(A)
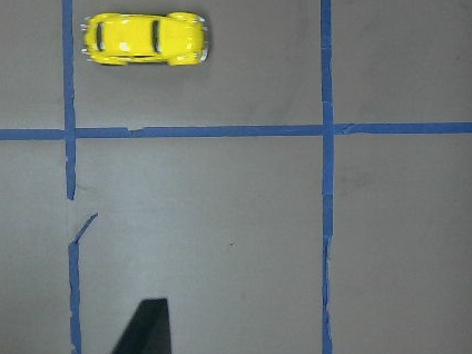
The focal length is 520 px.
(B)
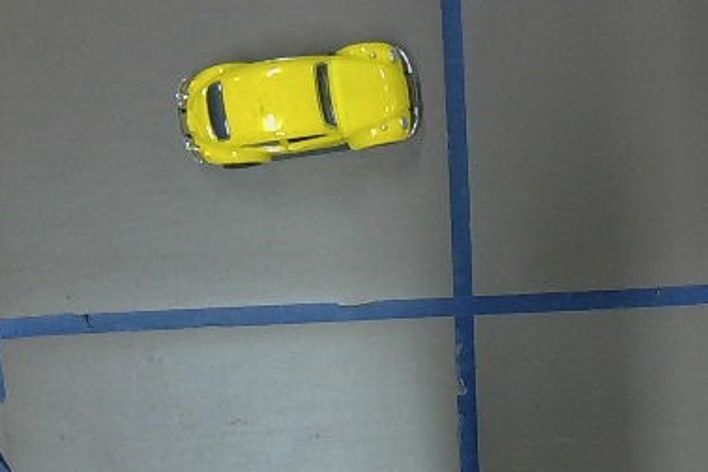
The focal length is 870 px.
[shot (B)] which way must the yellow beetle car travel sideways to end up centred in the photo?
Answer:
right
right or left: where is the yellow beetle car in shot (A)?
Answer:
left
